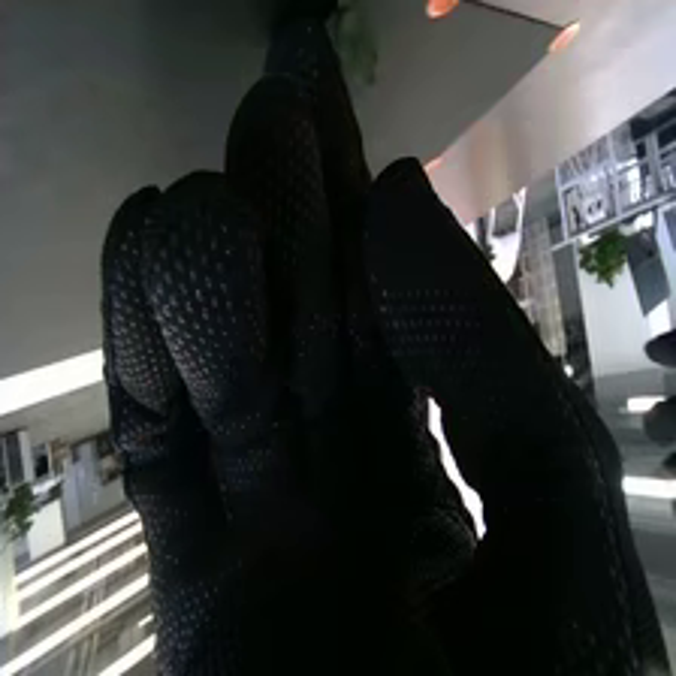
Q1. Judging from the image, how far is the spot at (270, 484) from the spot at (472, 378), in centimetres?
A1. 4.4

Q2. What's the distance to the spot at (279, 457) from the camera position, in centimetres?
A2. 7.5

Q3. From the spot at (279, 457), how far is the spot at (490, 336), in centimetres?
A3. 4.6

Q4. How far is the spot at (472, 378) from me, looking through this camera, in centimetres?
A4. 6.4

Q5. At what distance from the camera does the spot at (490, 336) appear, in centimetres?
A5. 6.3

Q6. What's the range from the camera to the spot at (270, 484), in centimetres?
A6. 7.5

